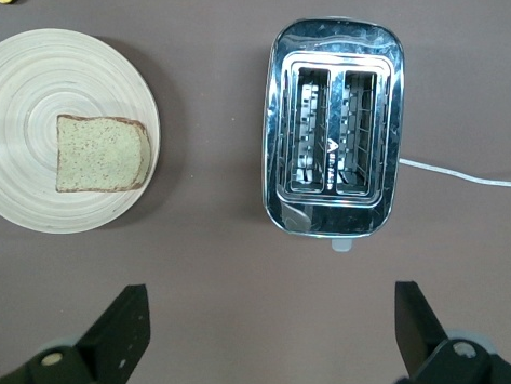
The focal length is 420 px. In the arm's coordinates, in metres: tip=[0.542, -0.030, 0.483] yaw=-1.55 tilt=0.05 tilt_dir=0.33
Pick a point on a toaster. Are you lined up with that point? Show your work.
Toaster: pixel (334, 87)
Going straight down, the gripper lands at: (291, 170)
Offset right in the picture ≈ 0.049 m
Offset up in the picture ≈ 0.094 m
Picture right, in the arm's axes = (cos(yaw), sin(yaw)) = (cos(-1.55), sin(-1.55)) = (0.021, -1.000)
Picture up, in the arm's axes = (-sin(yaw), cos(yaw)) = (1.000, 0.021)
Move = offset right × picture right + offset up × picture up = 0.049 × (0.021, -1.000) + 0.094 × (1.000, 0.021) = (0.095, -0.047) m
New position = tip + move = (0.542, -0.030) + (0.095, -0.047) = (0.637, -0.077) m
Length of the move = √(0.095² + (-0.047)²) = 0.106 m
Lined up (within 0.02 m)? 0.106 ≥ 0.02, so no
